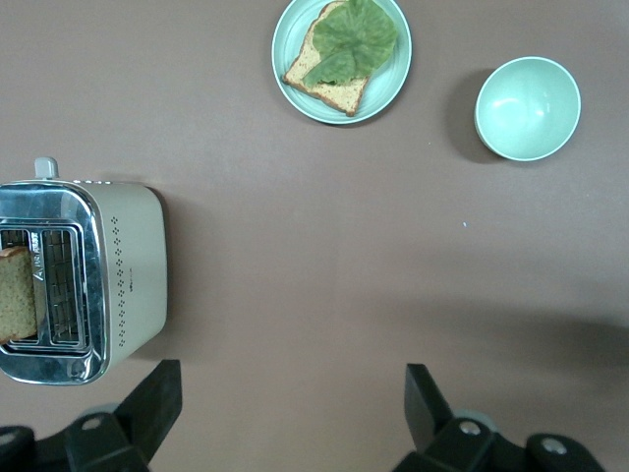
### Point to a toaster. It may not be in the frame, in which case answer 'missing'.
(118, 286)

